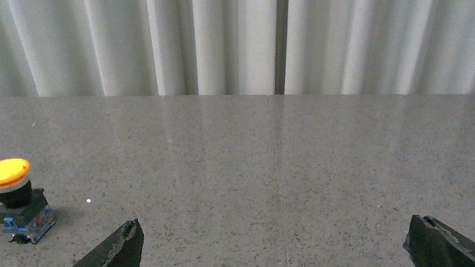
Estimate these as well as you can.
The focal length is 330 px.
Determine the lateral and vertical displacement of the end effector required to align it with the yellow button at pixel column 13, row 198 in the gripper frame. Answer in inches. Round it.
8 left, 4 down

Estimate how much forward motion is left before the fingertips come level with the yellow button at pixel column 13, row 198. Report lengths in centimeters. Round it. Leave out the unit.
16

